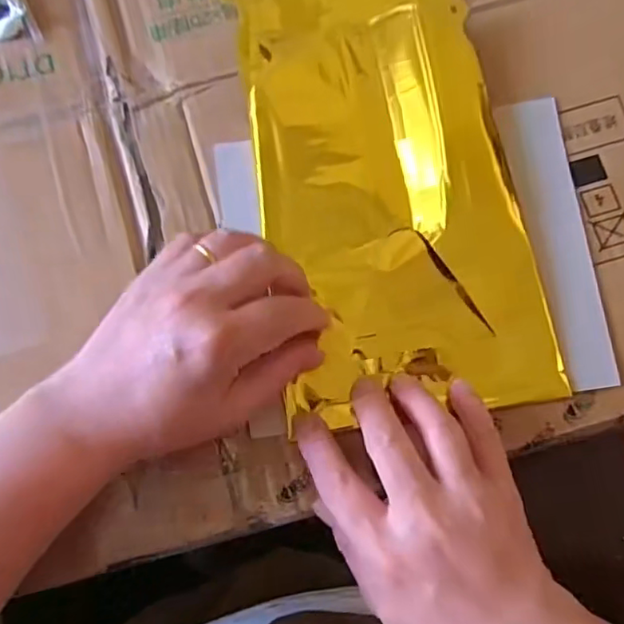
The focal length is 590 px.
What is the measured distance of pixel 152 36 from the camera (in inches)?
14.33

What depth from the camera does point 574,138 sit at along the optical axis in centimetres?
34.6

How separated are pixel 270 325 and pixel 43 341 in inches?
5.06

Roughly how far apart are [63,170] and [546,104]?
27.4cm

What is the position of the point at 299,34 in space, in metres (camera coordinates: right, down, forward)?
(-0.008, -0.155, 0.352)

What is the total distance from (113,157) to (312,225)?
12.0 centimetres

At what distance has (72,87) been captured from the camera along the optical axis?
1.162ft

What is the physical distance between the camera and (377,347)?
31.3cm

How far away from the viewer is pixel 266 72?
13.58 inches

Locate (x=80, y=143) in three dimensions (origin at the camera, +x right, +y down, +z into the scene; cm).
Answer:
(-13.1, -9.4, 34.2)

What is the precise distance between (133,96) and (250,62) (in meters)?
0.07

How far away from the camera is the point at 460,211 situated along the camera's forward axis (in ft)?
1.05

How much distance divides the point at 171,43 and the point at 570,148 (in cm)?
23.7

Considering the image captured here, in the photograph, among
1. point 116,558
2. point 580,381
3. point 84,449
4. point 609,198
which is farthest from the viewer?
point 609,198

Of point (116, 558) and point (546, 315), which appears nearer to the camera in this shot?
point (116, 558)

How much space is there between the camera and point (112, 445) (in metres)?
0.24

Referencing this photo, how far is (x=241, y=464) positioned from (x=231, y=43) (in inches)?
9.40

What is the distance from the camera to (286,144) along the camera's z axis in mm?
334

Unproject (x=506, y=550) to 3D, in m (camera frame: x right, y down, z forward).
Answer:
(0.082, 0.101, 0.243)

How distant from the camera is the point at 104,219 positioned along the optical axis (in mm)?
328

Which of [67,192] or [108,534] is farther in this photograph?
[67,192]

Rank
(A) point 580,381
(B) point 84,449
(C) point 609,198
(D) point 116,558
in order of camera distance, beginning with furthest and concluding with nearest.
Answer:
(C) point 609,198, (A) point 580,381, (D) point 116,558, (B) point 84,449
